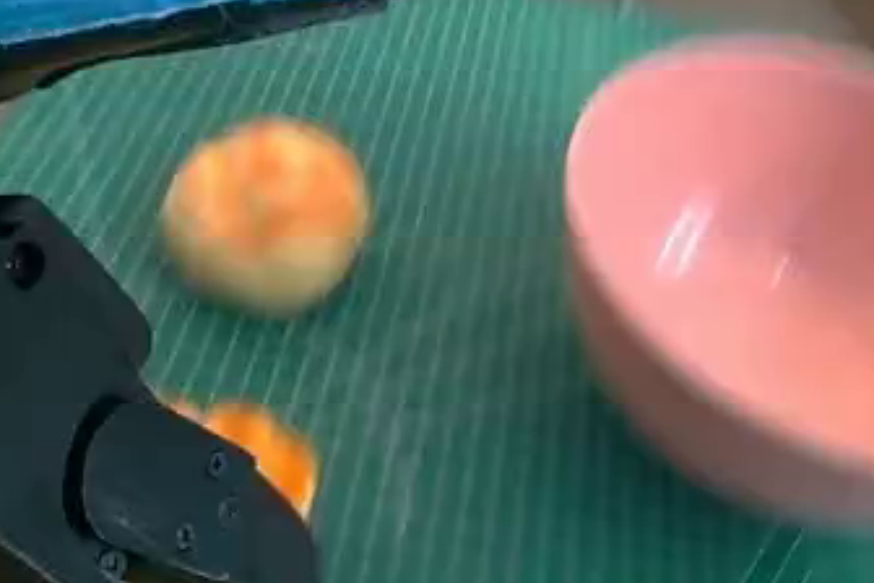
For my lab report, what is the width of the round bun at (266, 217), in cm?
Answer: 7.5
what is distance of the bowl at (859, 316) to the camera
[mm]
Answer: 404
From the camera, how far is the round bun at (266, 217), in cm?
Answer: 38.0
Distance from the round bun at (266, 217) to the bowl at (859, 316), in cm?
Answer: 23.6
